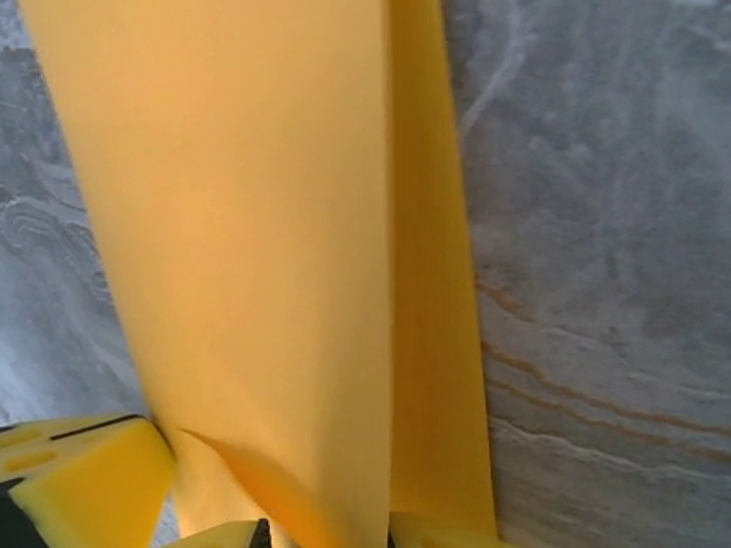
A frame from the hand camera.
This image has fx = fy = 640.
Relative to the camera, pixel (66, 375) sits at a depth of 0.180 meters.
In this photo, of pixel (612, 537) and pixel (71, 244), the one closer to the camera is pixel (612, 537).
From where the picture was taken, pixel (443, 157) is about 0.078 meters away.
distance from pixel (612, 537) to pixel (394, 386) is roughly 0.033 meters
